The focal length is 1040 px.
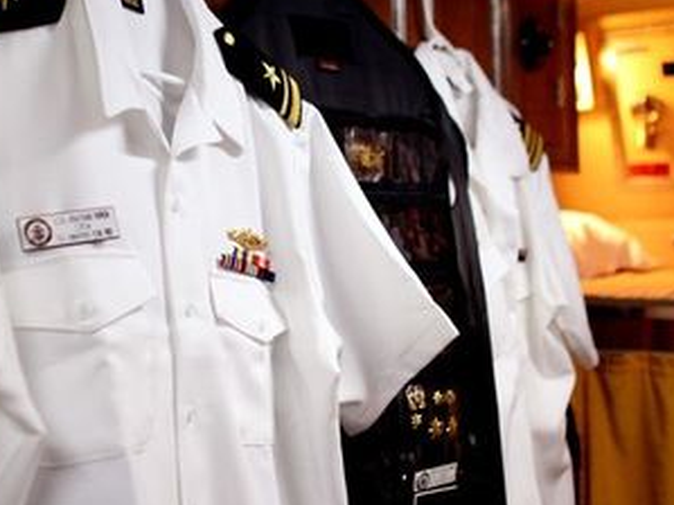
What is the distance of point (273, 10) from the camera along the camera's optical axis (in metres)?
2.23

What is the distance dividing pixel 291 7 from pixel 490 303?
36.6 inches

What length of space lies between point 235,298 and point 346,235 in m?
0.38

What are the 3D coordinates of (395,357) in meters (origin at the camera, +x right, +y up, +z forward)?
(0.12, -0.21, 2.08)

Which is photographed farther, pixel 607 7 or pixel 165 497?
pixel 607 7

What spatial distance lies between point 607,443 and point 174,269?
2172 mm

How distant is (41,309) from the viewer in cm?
154

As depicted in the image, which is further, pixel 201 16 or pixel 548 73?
pixel 548 73

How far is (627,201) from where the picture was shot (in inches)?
192

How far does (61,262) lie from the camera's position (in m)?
1.56

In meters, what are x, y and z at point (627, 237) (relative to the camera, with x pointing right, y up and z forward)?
(1.20, 0.06, 4.36)

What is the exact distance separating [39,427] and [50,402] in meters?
0.09

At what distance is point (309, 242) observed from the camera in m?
2.02

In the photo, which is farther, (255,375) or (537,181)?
(537,181)

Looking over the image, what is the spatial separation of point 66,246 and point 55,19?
1.21 feet

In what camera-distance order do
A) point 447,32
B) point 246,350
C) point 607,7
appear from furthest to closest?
point 607,7
point 447,32
point 246,350

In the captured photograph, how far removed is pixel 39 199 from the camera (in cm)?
158

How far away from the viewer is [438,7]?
3.14 metres

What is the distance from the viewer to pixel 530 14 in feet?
12.2

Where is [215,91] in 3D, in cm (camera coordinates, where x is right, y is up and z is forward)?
(-22, 29, 185)

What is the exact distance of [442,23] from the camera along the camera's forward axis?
3168 millimetres

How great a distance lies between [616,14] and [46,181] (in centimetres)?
367

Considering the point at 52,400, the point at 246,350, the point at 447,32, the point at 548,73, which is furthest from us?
the point at 548,73
